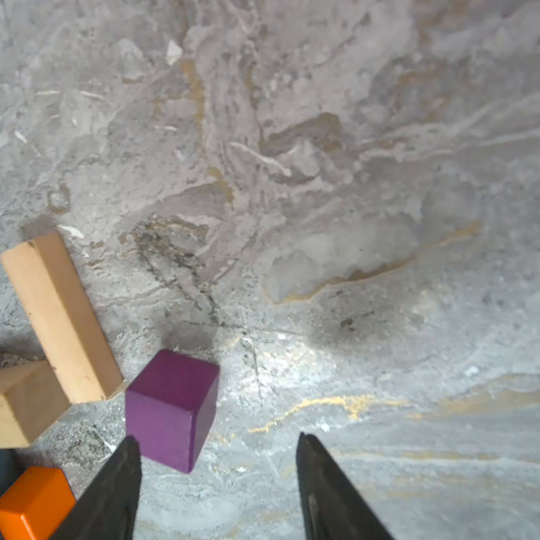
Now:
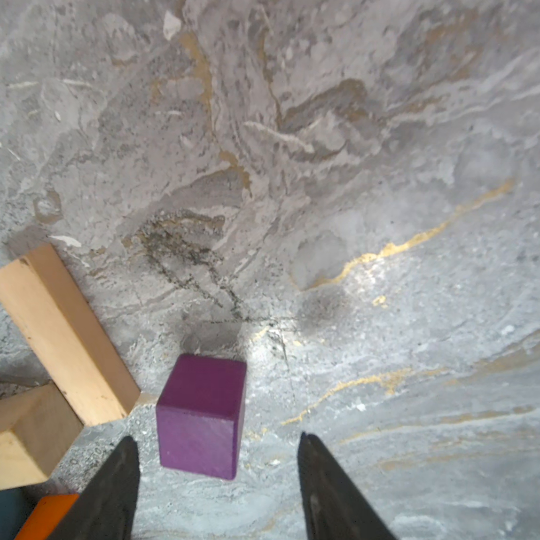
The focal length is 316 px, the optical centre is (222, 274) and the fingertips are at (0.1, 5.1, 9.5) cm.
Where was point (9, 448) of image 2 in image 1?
[0, 410]
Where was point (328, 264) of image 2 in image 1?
[300, 282]
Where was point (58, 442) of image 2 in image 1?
[44, 413]
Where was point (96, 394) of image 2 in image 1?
[81, 374]
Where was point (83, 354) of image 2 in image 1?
[73, 335]
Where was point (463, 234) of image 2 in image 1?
[429, 269]
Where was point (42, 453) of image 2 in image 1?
[28, 421]
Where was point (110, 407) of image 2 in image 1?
[91, 388]
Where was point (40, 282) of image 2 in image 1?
[42, 264]
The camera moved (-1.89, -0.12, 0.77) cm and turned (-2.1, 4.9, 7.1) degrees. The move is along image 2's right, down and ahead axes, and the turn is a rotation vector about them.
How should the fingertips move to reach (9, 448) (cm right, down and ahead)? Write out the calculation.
Same point in image 1: (0, 410)
Lens distortion: small
With the camera's turn undone = (0, 410) rotated by (2.1, -4.9, -7.1) degrees = (-19, 434)
Shift in x = -19 - 9 = -28 px
Pixels from centre = -19 - 222 = -241 px
Depth = (focal length * move right - pixels from centre * move ahead) / shift = (316 * (-1.89) - (-241) * 0.77) / (-28) = (-597.24 - (-185.57)) / (-28) = -411.67 / (-28) = 14.7 cm
Right of the camera ~ -9.9 cm
Down from the camera ~ 7.6 cm
Offset = (right, down, depth) - fingertips = (-9.9, 7.6, 14.7) - (0.1, 5.1, 9.5) = (-10.0, 2.5, 5.2) cm
If I closed now, would that point be between the fingertips? no
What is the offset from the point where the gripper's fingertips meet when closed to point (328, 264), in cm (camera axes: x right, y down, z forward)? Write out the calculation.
Same point in image 1: (300, 282)
Lens distortion: small
With the camera's turn undone = (300, 282) rotated by (2.1, -4.9, -7.1) degrees = (272, 263)
Shift in x = 272 - 328 = -56 px
Pixels from centre = 272 - 222 = 50 px
Depth = (focal length * move right - pixels from centre * move ahead) / shift = (316 * (-1.89) - 50 * 0.77) / (-56) = (-597.24 - 38.5) / (-56) = -635.74 / (-56) = 11.4 cm
Right of the camera = (x - centre x) * depth / focal length = (328 - 222) * 11.4 / 316 = 3.8 cm
Down from the camera = (y - centre y) * depth / focal length = (264 - 274) * 11.4 / 316 = -0.4 cm
Offset = (right, down, depth) - fingertips = (3.8, -0.4, 11.4) - (0.1, 5.1, 9.5) = (3.7, -5.5, 1.9) cm
If I closed now, would that point be between the fingertips? no
